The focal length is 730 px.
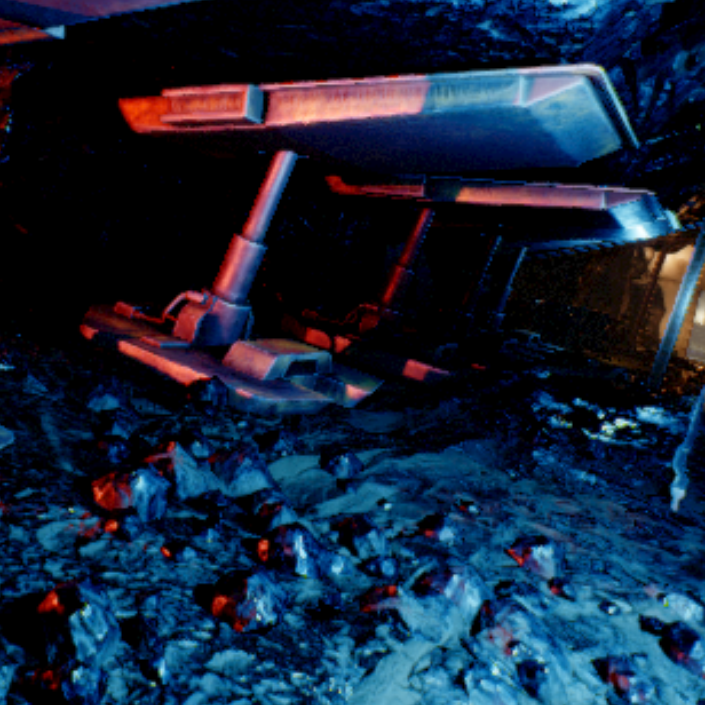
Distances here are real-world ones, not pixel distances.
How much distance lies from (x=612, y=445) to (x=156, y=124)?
4.69 metres

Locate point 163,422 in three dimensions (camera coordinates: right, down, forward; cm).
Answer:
(-96, 32, 379)

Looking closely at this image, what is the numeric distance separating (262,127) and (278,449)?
1.89 m

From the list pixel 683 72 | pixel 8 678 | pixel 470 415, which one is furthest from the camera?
pixel 470 415

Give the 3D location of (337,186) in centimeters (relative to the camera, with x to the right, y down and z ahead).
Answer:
(-16, -173, 734)

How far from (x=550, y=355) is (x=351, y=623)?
9771mm

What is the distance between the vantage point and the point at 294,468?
3.77 metres

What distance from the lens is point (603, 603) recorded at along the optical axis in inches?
130

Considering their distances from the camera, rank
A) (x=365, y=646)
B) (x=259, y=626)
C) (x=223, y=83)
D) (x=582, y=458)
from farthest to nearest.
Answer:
(x=582, y=458)
(x=223, y=83)
(x=365, y=646)
(x=259, y=626)

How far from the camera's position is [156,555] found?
240 centimetres

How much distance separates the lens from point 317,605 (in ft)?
8.29

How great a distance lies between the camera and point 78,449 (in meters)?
3.05

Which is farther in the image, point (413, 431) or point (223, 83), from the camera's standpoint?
point (413, 431)

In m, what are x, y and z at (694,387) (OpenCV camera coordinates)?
(6.50, 0.51, 14.89)

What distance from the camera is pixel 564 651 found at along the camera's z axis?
283 cm

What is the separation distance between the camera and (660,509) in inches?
198

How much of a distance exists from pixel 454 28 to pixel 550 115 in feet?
2.64

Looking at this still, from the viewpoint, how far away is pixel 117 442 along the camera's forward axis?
3096 millimetres

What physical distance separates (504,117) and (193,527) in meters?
2.56

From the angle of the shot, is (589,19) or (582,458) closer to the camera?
(589,19)

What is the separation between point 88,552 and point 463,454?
304 cm

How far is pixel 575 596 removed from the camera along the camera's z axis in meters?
3.27

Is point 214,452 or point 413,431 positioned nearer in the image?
point 214,452
